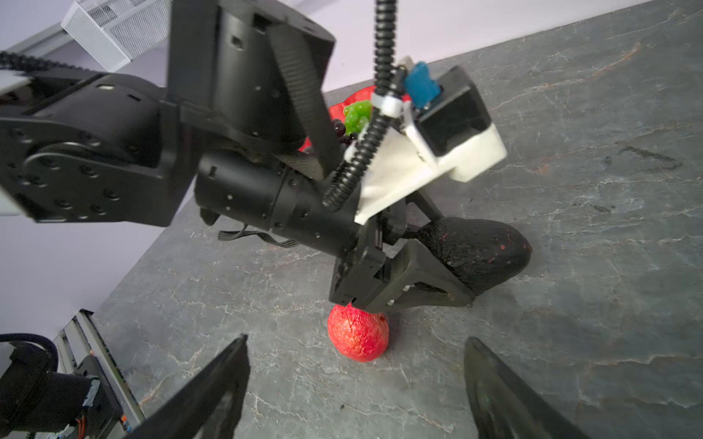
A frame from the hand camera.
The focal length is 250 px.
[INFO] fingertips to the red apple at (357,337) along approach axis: 74 millimeters
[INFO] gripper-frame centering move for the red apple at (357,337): right: 4 millimeters; down: 88 millimeters
